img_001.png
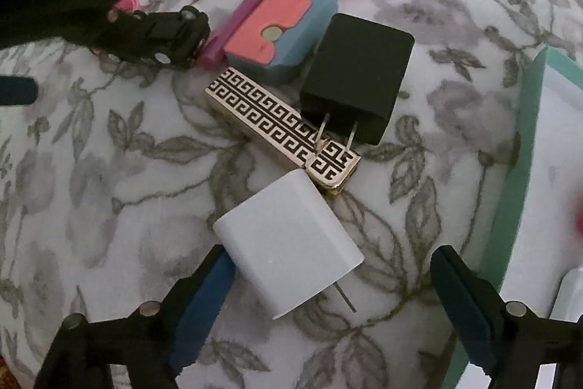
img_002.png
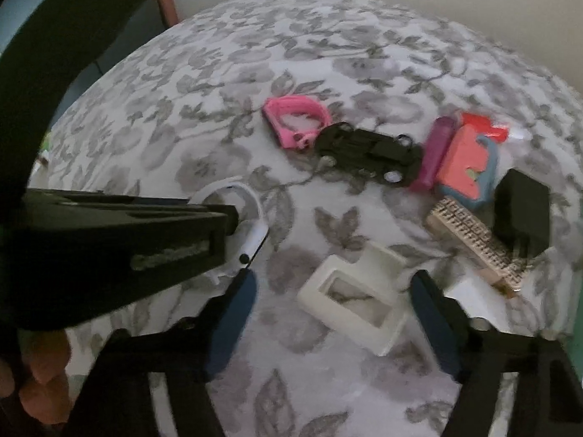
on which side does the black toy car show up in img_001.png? left
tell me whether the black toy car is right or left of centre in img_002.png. right
